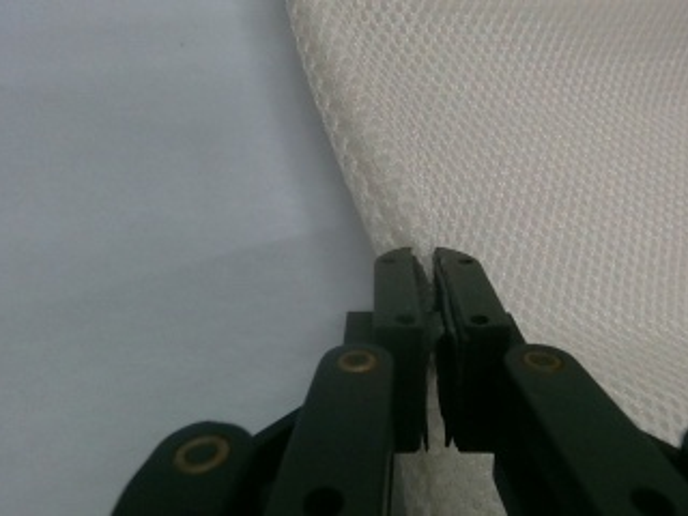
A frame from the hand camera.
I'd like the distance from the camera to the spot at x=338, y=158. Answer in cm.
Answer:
around 11.9 centimetres
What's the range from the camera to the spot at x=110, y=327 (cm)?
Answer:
around 11.1 centimetres
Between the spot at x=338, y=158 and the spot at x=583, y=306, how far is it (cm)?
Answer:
around 8.0 centimetres
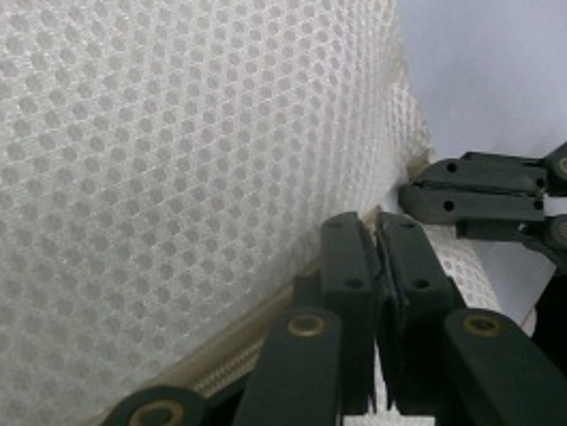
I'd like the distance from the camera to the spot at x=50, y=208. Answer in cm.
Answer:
around 8.4 centimetres
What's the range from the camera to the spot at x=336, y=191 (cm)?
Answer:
around 10.5 centimetres
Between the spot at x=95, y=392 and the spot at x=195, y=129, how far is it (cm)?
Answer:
around 5.4 centimetres
